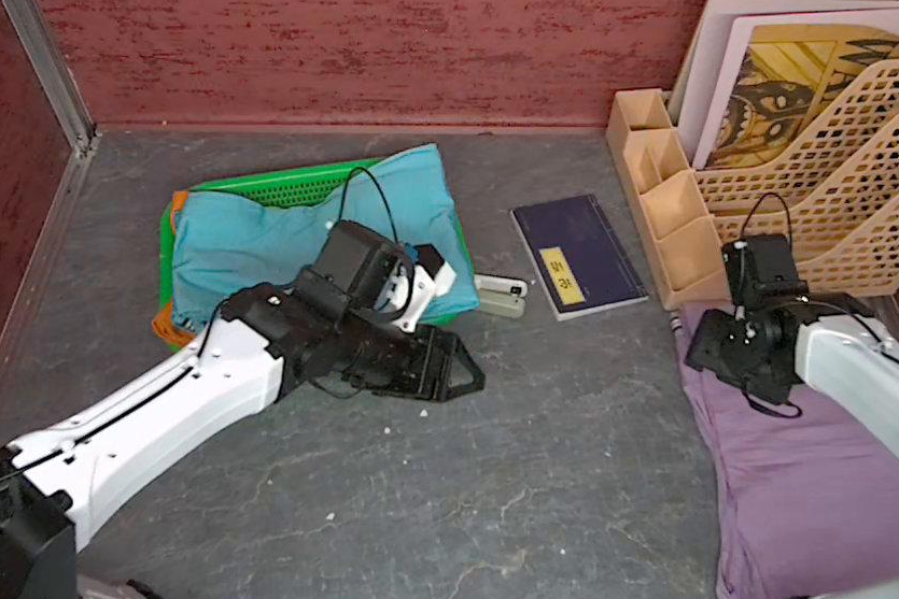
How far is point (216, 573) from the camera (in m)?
0.822
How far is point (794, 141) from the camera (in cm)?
104.1
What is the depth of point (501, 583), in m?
0.817
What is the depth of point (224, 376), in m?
0.535
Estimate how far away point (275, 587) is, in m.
0.817
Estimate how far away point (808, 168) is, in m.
1.075
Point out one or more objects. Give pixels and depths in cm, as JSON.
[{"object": "yellow patterned magazine", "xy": [786, 76], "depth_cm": 99.5}, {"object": "pale pink folder", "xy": [740, 5], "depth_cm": 99.4}]
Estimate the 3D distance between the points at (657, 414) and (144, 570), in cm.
60.4
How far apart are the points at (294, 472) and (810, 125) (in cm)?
78.3
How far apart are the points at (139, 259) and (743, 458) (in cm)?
80.5
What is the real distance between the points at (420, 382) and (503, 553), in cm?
27.8
